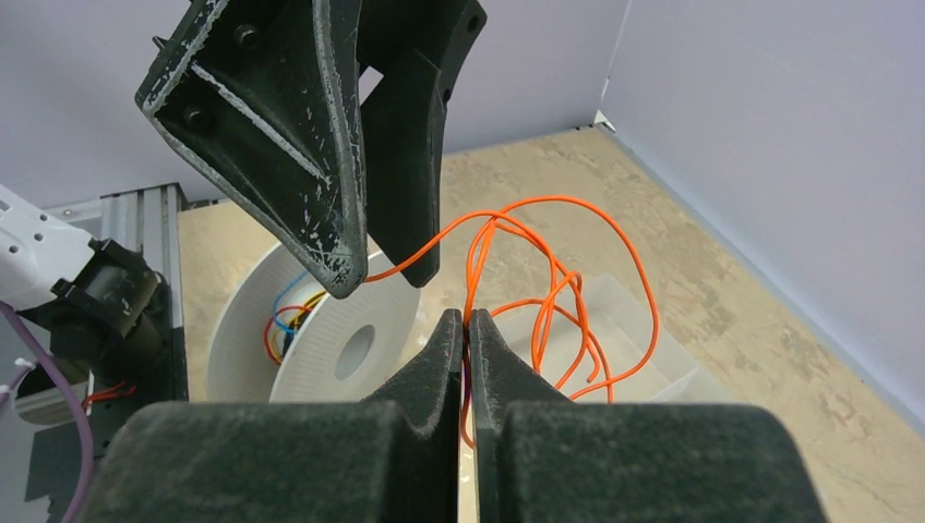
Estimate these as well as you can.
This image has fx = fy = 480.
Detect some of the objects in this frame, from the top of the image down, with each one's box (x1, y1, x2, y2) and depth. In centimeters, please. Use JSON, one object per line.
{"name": "white plastic spool", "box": [206, 244, 420, 402], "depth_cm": 43.0}
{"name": "white plastic bin", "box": [497, 275, 734, 402], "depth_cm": 56.6}

